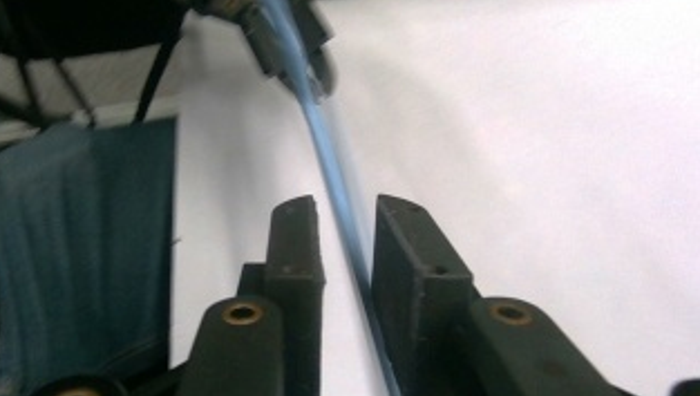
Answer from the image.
### Taking depth into account, what's the distance between point [589, 242] and point [676, 368]? (Unit: cm)
6.4cm

### Say whether point [32, 260] sits closer to the lens than point [589, 242] does. Yes or no?
no

### Hey, which is nearer the camera, point [645, 171] or point [126, 256]?
point [645, 171]

### Is point [676, 368] in excess of 12cm from the lens? Yes or no?
yes

### In terms of distance to the camera, which is greater: point [461, 92] or point [258, 256]?
point [461, 92]

### Could you work out the distance between point [126, 256] and point [258, 256]? (Unit: cm)
15.6cm

### Distance between point [32, 260] and point [461, 92] please
(Unit: cm)
30.2cm

